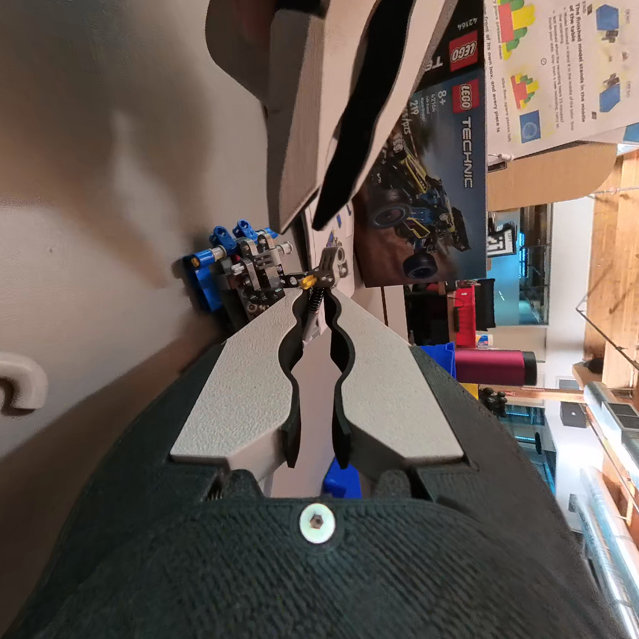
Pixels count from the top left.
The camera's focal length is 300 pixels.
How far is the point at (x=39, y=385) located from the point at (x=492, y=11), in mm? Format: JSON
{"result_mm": 508}

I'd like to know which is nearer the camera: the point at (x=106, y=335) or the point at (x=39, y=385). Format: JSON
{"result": "point at (x=39, y=385)"}

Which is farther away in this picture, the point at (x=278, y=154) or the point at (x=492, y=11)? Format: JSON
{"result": "point at (x=492, y=11)"}

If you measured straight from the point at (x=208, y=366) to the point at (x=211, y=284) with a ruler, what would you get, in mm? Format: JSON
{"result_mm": 74}

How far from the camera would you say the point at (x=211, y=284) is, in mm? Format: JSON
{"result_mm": 150}

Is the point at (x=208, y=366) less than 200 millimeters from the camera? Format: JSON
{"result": true}

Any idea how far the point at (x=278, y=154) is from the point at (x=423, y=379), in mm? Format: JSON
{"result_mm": 85}

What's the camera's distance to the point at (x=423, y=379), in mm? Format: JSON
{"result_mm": 83}

